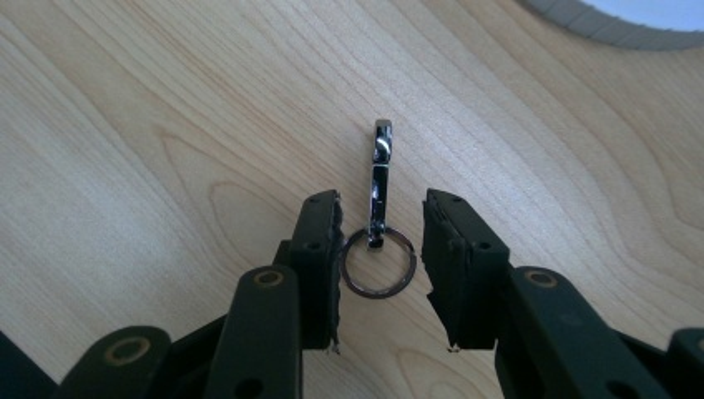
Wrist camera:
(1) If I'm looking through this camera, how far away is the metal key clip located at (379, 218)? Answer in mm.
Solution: Approx. 130 millimetres.
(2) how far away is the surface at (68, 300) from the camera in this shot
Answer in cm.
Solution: Approx. 14.2 centimetres.
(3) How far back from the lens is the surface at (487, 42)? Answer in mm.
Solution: Approx. 145 millimetres.
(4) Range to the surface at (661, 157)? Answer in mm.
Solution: Approx. 147 millimetres.
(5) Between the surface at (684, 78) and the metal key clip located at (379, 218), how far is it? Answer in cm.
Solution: Approx. 14.0 centimetres.
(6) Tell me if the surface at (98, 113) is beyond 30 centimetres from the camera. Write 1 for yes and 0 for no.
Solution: 0
